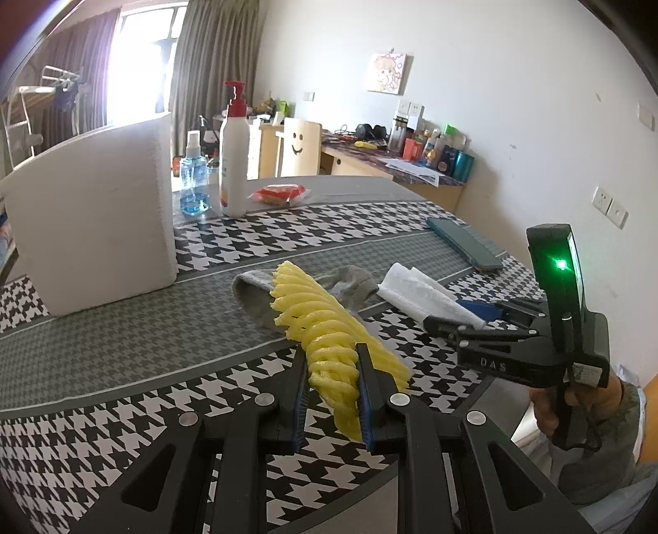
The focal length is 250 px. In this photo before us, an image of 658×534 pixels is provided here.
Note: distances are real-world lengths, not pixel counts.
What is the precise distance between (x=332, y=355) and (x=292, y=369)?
18 millimetres

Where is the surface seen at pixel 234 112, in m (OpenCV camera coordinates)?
(-0.128, -0.230, 0.259)

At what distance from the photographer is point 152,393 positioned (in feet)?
0.446

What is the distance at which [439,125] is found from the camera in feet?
3.446

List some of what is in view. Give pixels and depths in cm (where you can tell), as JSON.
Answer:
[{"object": "big white foam block", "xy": [94, 222]}, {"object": "pump bottle", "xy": [234, 152], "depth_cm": 28.5}, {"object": "yellow foam net sleeve", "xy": [325, 329]}, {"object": "spray bottle", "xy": [193, 181], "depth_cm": 30.9}, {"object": "red packet", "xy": [279, 193], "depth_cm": 38.4}]

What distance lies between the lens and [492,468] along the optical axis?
43mm

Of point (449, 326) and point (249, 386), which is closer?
point (249, 386)

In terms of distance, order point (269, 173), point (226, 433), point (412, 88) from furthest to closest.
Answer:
1. point (269, 173)
2. point (412, 88)
3. point (226, 433)

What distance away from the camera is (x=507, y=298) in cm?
31.2

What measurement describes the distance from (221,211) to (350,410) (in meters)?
0.355

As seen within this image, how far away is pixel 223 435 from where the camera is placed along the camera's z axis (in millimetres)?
63

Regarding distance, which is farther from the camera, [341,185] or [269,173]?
[269,173]

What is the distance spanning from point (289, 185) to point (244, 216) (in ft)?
0.336

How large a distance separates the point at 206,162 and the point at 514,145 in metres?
1.204

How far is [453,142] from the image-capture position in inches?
40.22

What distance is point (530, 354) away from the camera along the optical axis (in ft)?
0.407

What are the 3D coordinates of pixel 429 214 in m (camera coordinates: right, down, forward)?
(0.215, -0.156, 0.509)

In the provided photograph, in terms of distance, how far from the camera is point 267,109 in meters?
2.240
